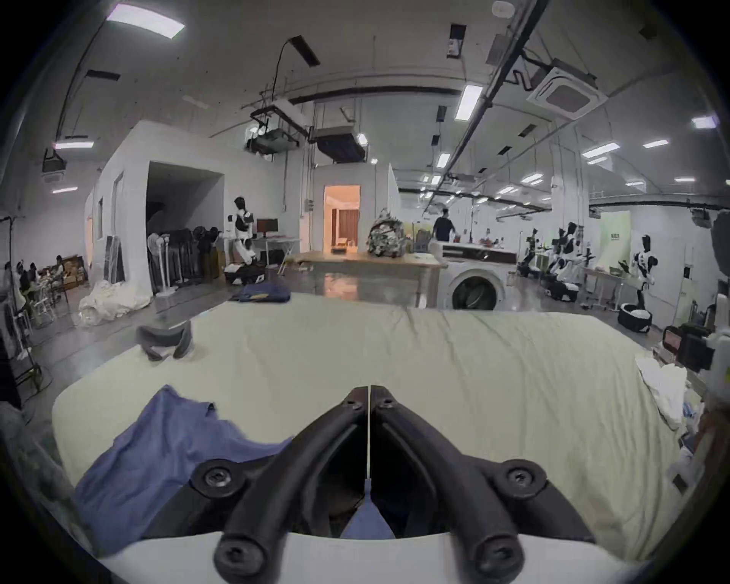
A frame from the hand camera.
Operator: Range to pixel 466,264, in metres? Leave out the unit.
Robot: 1.363
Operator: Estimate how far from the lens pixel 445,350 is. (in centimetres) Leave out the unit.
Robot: 58.8
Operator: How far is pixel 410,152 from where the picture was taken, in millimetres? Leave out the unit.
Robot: 7266
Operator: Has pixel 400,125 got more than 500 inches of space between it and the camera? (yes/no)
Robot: no
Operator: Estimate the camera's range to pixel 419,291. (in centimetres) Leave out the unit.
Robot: 151.2
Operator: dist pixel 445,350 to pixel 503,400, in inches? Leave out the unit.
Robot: 9.4
